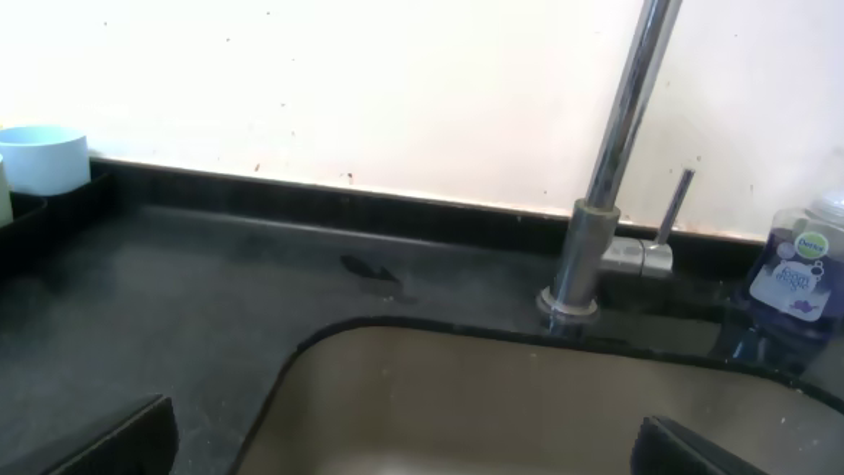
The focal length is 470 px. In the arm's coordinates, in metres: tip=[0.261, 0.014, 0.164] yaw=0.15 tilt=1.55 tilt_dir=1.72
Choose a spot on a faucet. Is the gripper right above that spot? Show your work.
Faucet: pixel (616, 145)
Going straight down, the gripper lands: below the image
Offset right in the image ≈ 0.149 m
Offset up in the image ≈ 0.280 m
Image right, in the arm's axes = (cos(yaw), sin(yaw)) = (cos(0.15), sin(0.15)) = (0.989, 0.149)
Image up, in the arm's axes = (-sin(yaw), cos(yaw)) = (-0.149, 0.989)
Move = offset right · image right + offset up · image up = 0.149 · (0.989, 0.149) + 0.280 · (-0.149, 0.989) = (0.106, 0.299) m
Goal = tip + move = (0.261, 0.014) + (0.106, 0.299) = (0.367, 0.313) m
Length of the move = √(0.106² + 0.299²) = 0.317 m
Lined up (within 0.02 m)? 0.317 ≥ 0.02, so no
